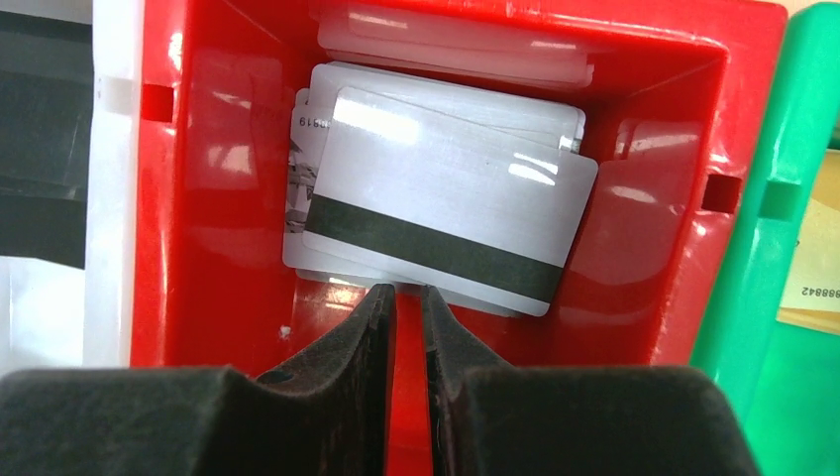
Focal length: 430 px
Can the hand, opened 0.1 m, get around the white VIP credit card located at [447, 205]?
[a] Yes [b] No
a
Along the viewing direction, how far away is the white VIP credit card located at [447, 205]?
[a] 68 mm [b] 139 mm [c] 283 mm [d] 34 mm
b
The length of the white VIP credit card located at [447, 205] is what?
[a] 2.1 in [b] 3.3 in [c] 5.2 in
b
